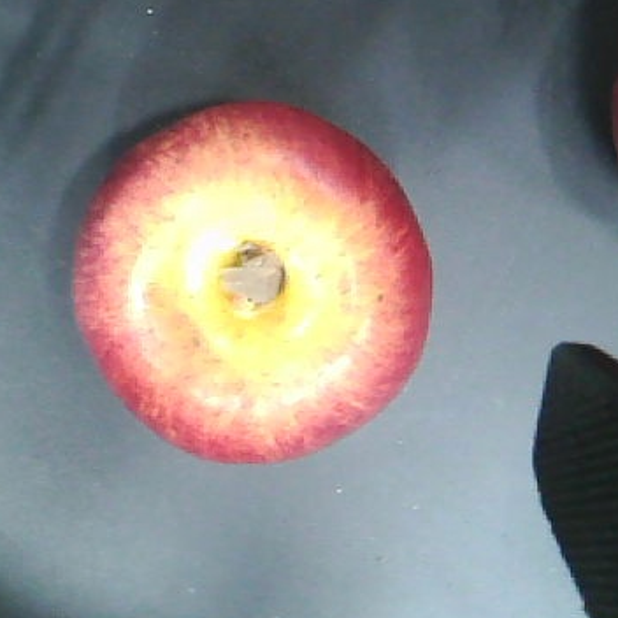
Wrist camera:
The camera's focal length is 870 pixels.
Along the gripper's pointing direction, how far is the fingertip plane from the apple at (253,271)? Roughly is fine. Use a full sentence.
The approach-axis offset between the TCP and the apple at (253,271) is 2in.
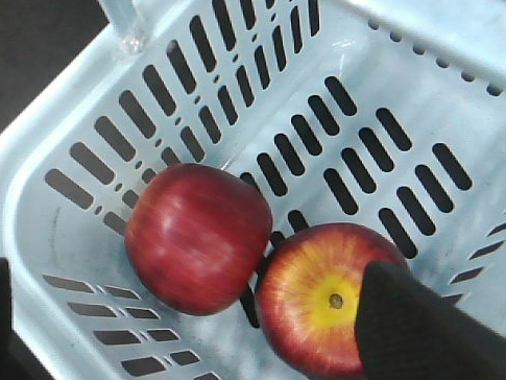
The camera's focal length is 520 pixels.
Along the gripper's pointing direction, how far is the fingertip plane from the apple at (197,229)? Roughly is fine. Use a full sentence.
The approach-axis offset between the TCP and the apple at (197,229) is 5in.
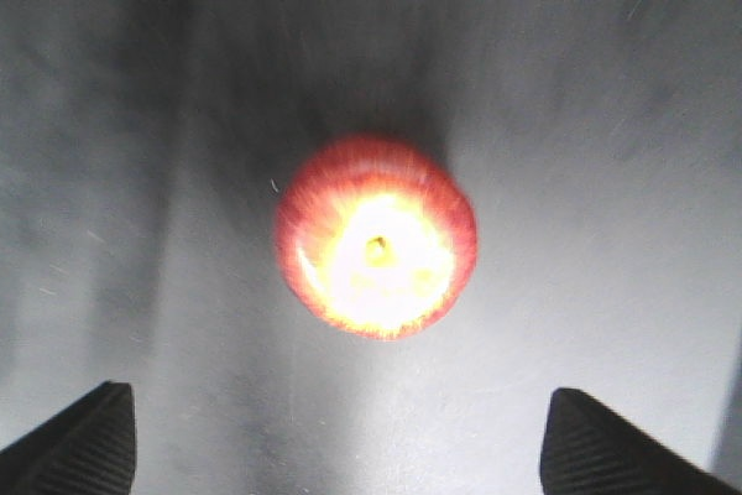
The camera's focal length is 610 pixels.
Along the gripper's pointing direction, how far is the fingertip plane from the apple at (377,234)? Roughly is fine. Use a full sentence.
The approach-axis offset between the TCP and the apple at (377,234) is 4in.
